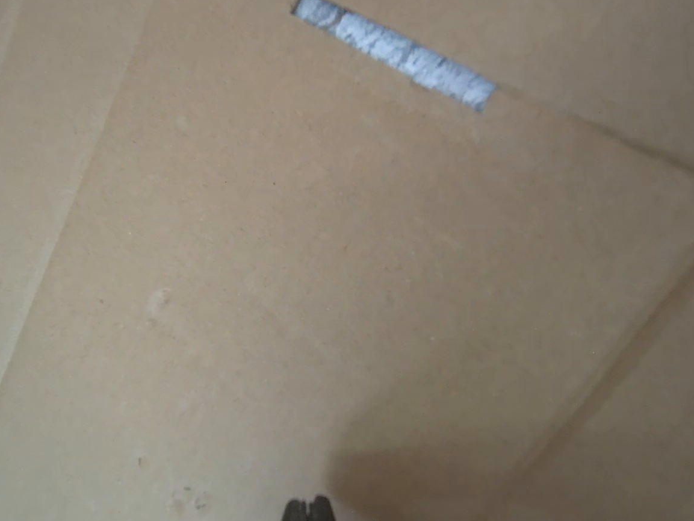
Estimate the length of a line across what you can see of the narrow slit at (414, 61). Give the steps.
True span ≈ 5.7 cm
Edges: (297, 4), (489, 98)
Span in pixels = √((489 − 297)² + (98 − 4)²) = 214 px
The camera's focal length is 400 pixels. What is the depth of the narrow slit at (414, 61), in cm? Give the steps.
Distance from the camera = focal length × true span / span in pixels = 400 × 5.7 / 214 = 10.7 cm
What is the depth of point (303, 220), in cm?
11.1
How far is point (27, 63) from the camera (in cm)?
15.2
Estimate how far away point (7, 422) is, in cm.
16.0
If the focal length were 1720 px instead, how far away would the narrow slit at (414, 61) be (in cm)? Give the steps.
Distance from the camera = focal length × true span / span in pixels = 1720 × 5.7 / 214 = 45.8 cm
